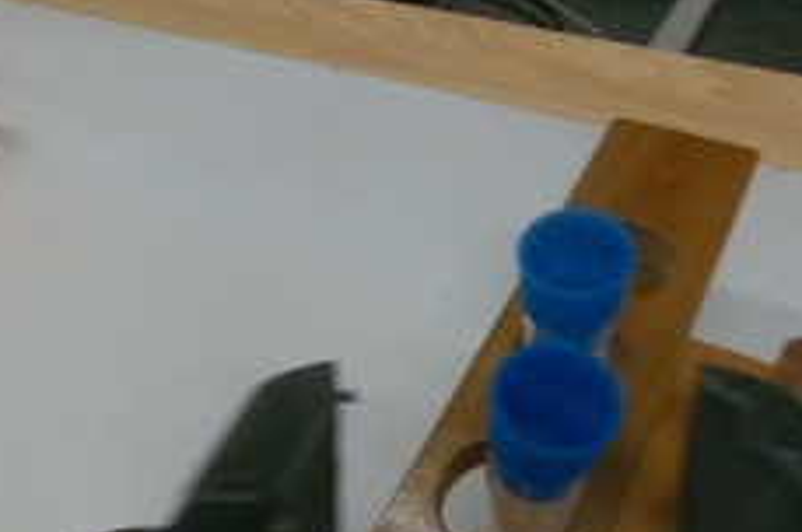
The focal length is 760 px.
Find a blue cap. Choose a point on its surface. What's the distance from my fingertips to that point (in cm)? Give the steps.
Where the fingertips would meet: pixel (496, 428), depth ≈ 11.2 cm
Blue cap: pixel (555, 386), depth ≈ 9.5 cm
Ahead = object depth - fingertip depth = 9.5 - 11.2 = -1.7 cm
Right of the fingertips ≈ 0.6 cm
Down from the fingertips ≈ -0.6 cm
Distance = √(ahead² + right² + down²) = √((-1.7)² + 0.6² + (-0.6)²) = 1.9 cm
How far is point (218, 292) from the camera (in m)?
0.277
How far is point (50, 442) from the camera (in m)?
0.243
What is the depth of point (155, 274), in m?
0.285
